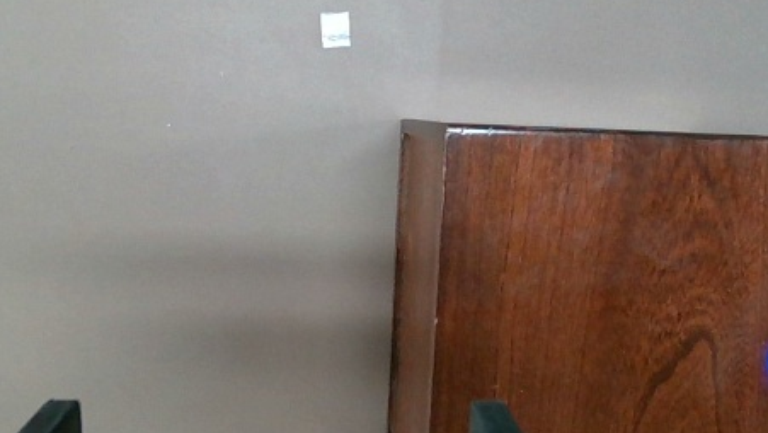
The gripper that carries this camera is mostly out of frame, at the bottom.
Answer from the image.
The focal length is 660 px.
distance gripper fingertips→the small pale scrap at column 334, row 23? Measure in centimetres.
approx. 44.6 centimetres
